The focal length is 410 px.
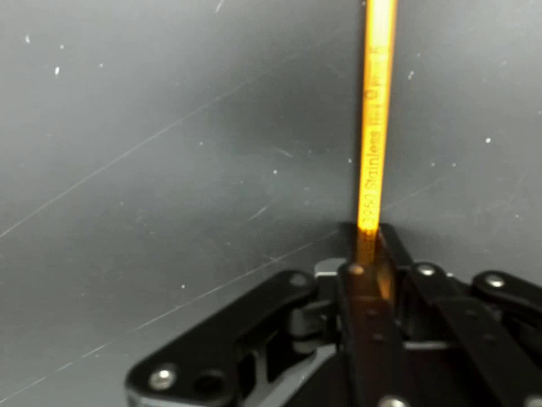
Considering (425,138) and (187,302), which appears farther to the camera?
(187,302)

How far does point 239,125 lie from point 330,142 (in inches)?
1.38

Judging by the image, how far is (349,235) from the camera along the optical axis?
16.8 cm

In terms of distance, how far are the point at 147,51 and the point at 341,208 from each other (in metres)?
0.09

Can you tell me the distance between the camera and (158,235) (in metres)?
0.17

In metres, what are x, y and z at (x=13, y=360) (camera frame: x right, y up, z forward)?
(-0.121, -0.074, 0.202)

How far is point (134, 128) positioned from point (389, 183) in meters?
0.10

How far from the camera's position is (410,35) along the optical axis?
14.2 cm

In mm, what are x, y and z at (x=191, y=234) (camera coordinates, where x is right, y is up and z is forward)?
(-33, -13, 174)

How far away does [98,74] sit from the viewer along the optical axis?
15.3cm

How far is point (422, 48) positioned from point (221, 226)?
0.333 feet

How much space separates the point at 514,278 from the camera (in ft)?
0.39

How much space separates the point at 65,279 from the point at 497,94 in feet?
0.62

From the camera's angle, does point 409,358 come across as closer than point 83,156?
Yes

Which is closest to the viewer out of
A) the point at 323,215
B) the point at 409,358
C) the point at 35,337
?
the point at 409,358

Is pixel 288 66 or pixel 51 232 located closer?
pixel 288 66

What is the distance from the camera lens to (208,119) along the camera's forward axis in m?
0.16

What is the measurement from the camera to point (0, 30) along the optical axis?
0.15 meters

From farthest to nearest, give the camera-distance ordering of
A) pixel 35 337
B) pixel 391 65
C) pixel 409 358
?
1. pixel 35 337
2. pixel 391 65
3. pixel 409 358

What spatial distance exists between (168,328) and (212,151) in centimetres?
8.6

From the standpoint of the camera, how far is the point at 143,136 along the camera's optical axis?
160 millimetres

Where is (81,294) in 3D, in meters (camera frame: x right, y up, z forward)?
(-0.083, -0.040, 0.187)

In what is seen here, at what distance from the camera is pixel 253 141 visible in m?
0.16
